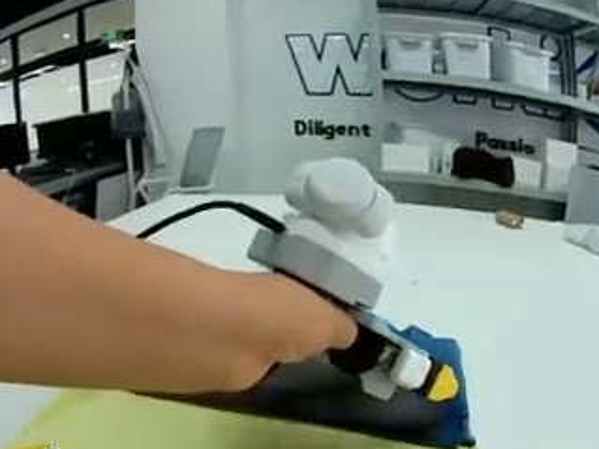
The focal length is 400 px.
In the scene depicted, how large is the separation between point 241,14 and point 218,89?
25.71 inches

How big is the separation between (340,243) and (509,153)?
2.82 meters

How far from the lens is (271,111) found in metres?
2.75

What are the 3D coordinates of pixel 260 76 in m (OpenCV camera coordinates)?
(-0.242, -1.068, 2.705)

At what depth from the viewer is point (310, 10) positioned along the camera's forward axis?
8.370 ft

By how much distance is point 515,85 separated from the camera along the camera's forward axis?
6.052 feet

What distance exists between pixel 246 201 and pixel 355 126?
177.2 cm

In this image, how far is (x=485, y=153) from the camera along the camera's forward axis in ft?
6.66

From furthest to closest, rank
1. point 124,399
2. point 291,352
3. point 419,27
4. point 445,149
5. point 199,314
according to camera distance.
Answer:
1. point 419,27
2. point 445,149
3. point 124,399
4. point 291,352
5. point 199,314

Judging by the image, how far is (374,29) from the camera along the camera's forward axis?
1929 mm

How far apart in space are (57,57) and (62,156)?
128.7 centimetres

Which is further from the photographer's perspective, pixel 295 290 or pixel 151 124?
pixel 151 124

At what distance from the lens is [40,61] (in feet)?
11.06

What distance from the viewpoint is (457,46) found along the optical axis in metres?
1.90

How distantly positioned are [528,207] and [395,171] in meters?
1.12

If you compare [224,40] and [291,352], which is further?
[224,40]

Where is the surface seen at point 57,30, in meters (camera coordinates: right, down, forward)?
(-2.385, -2.176, 3.268)

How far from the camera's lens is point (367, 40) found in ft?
8.34

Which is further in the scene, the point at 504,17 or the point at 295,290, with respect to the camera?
the point at 504,17

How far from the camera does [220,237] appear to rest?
2.554 ft

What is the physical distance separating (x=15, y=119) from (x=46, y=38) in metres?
1.01

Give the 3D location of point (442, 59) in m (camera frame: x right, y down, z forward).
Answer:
(0.844, -0.947, 2.032)

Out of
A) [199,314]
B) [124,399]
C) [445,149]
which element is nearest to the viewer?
[199,314]
